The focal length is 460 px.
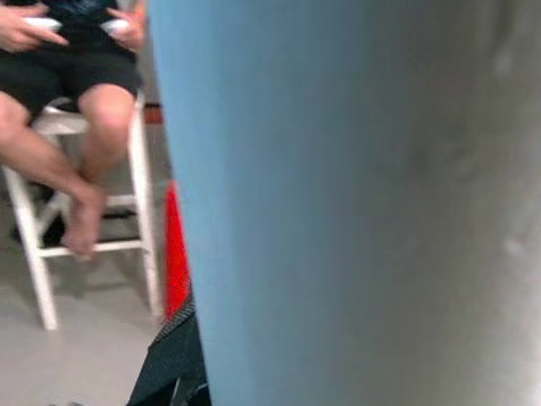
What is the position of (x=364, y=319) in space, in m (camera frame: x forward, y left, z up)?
(0.050, -0.010, -0.013)

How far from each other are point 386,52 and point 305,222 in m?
0.018

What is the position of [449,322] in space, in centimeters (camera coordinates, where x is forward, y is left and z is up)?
(4.9, -2.0, -1.3)

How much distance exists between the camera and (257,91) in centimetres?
4.3

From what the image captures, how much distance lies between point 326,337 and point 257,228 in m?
0.015

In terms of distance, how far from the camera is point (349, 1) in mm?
38

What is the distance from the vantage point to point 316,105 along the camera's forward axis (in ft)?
0.138

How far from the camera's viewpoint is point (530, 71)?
38 millimetres

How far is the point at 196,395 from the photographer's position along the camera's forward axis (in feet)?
0.211

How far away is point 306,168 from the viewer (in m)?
0.045

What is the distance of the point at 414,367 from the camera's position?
0.052 m

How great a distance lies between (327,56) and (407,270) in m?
0.023

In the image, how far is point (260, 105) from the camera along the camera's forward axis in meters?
0.044

